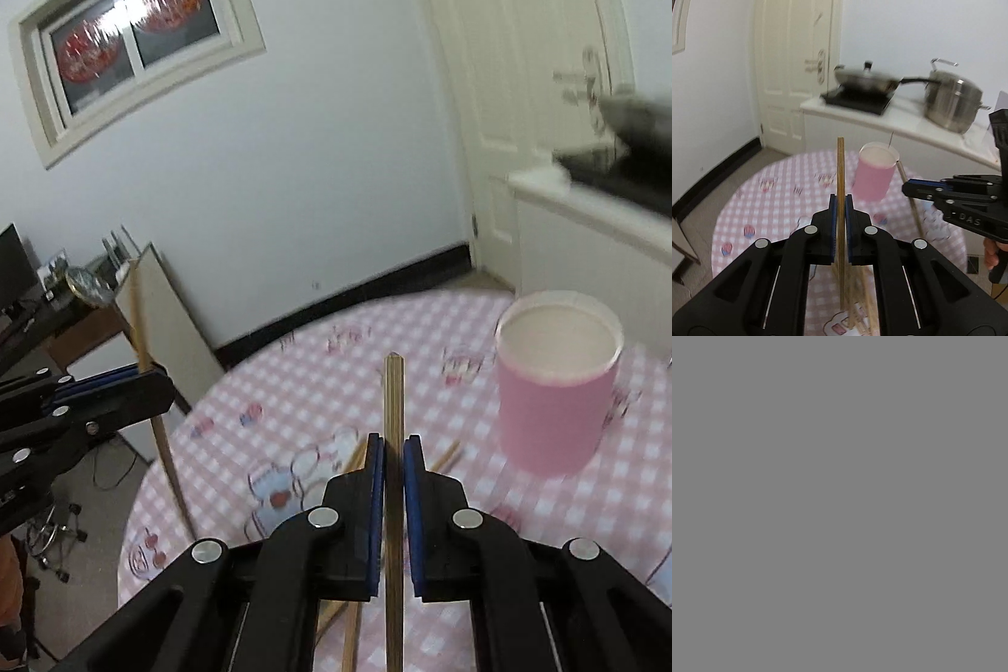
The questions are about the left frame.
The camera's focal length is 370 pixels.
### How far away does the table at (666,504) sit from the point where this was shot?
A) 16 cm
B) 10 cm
A

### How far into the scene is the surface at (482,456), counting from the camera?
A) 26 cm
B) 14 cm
A

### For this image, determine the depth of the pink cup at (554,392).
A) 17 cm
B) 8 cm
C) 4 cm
A

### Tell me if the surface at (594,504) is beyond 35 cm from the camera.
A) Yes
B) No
B

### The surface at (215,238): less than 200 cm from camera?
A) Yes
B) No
A

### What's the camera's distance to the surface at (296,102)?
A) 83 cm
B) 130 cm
B

